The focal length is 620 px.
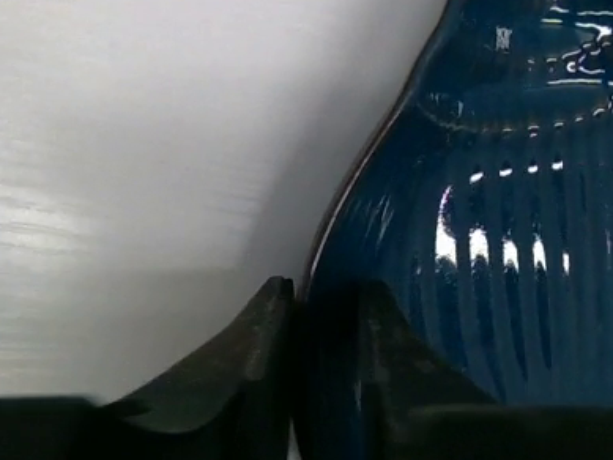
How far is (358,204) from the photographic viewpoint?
0.465ft

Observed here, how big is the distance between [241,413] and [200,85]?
3.29 inches

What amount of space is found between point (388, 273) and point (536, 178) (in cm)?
4.5

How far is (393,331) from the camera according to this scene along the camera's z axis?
0.348ft

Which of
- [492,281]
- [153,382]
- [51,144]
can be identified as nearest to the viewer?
[153,382]

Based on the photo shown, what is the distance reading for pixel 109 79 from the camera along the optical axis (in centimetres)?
13.2

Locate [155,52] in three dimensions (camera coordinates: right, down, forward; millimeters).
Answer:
(-32, -38, 134)

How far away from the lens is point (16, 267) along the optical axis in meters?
0.129

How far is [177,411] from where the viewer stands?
0.244 ft

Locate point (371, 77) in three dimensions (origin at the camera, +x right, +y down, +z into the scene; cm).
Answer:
(1.6, -3.6, 14.7)

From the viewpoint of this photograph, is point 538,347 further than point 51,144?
Yes

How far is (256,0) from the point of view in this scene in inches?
5.48

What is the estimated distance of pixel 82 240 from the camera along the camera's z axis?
132mm

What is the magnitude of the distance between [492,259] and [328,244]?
0.139 feet

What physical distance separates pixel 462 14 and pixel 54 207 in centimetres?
10.2

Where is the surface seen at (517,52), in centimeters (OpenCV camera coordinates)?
(5.2, -4.4, 14.8)

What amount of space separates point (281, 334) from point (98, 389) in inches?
1.91

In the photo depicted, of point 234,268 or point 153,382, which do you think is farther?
point 234,268

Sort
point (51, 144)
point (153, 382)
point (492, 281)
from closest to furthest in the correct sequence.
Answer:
point (153, 382)
point (51, 144)
point (492, 281)

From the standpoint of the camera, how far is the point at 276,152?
142mm

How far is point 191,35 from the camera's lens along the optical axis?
136 mm

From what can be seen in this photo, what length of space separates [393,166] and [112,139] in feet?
0.204
